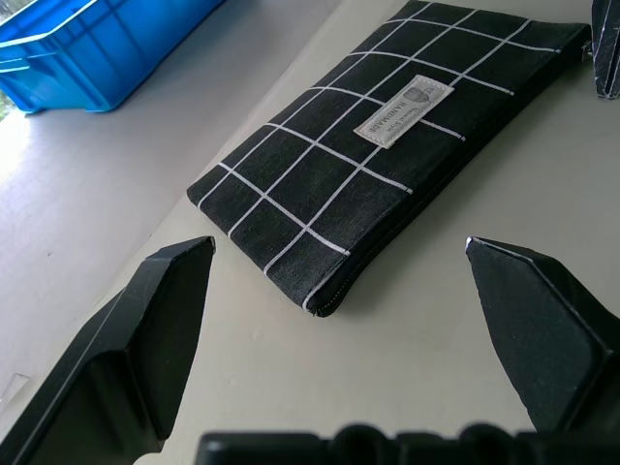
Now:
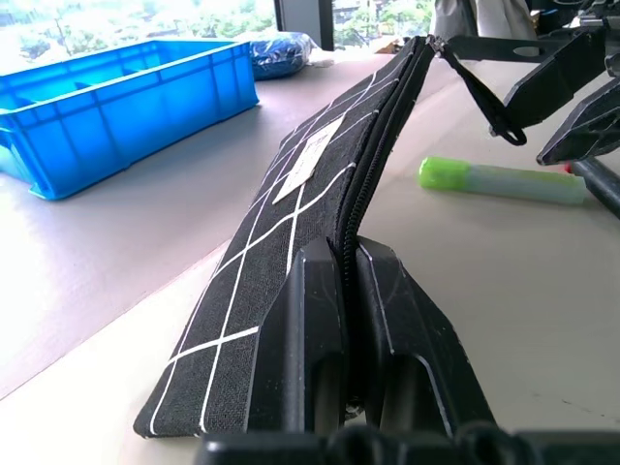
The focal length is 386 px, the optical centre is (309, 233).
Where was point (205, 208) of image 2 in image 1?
[245, 73]
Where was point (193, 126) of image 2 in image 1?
[197, 15]
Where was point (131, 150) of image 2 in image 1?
[154, 51]
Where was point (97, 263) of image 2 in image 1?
[177, 136]
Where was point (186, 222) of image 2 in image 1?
[234, 87]
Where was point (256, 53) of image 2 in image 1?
out of view
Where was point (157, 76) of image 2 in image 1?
out of view
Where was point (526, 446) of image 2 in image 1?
on the gripper
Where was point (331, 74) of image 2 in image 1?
out of view
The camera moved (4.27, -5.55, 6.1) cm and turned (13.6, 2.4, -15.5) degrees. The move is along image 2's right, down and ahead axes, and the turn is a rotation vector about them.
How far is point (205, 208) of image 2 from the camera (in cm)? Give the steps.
Match in image 1: (245, 73)
Lens distortion: small
Without the rotation = (245, 73) rotated by (-13.6, -2.4, 15.5) degrees = (264, 159)
Shift in x = 264 - 205 = 59 px
Pixels from centre = 264 - 309 = -45 px
Depth = (focal length · move right - pixels from centre · move ahead) / shift = (386 · 4.27 - (-45) · 6.1) / 59 = (1648.22 - (-274.5)) / 59 = 1922.72 / 59 = 32.6 cm
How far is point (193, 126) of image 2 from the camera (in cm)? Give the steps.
Match in image 1: (197, 15)
Lens distortion: small
Without the rotation = (197, 15) rotated by (-13.6, -2.4, 15.5) degrees = (237, 100)
Shift in x = 237 - 193 = 44 px
Pixels from centre = 237 - 309 = -72 px
Depth = (focal length · move right - pixels from centre · move ahead) / shift = (386 · 4.27 - (-72) · 6.1) / 44 = (1648.22 - (-439.2)) / 44 = 2087.42 / 44 = 47.4 cm
